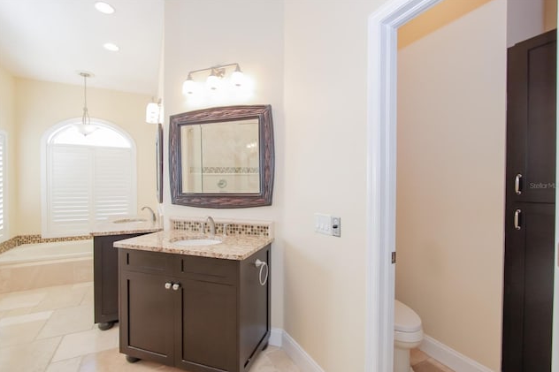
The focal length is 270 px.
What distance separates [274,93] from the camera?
85.2 inches

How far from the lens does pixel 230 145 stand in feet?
7.53

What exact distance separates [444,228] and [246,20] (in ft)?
7.35

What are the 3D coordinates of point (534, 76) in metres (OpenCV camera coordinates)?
(1.42, -0.61, 1.53)

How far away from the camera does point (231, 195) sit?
7.47 feet

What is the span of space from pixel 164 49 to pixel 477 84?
258 cm

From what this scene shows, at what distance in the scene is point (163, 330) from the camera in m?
1.84

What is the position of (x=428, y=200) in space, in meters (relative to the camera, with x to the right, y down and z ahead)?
(1.14, 0.11, 2.10)

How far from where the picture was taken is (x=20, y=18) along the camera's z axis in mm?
2588

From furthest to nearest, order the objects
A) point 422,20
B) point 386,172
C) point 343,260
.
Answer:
point 422,20 > point 343,260 > point 386,172

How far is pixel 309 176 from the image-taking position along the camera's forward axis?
1867 millimetres

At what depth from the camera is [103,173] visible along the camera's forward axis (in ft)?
14.6

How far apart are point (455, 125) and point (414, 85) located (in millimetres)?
507

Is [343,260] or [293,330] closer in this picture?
[343,260]

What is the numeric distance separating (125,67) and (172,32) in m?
1.64

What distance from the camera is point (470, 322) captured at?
1838 millimetres

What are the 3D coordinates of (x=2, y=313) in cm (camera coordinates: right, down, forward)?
(-273, 126, 269)

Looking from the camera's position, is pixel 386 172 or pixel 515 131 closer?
pixel 386 172

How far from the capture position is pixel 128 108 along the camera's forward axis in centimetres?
461

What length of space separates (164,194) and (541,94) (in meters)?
2.75

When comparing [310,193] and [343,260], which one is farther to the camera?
[310,193]

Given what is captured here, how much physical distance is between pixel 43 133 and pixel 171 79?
298 centimetres

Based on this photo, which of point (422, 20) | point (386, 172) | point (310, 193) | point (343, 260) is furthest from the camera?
point (422, 20)
